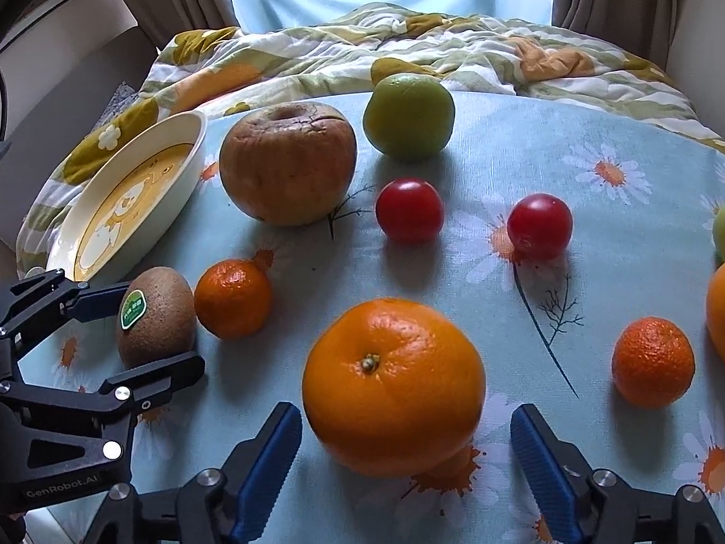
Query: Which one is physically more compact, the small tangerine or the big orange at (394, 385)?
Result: small tangerine
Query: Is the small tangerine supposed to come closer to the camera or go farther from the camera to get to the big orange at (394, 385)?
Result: closer
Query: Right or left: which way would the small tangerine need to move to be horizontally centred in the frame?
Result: right
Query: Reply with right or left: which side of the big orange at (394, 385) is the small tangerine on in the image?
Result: left
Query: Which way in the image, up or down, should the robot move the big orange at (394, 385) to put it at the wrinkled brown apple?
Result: up
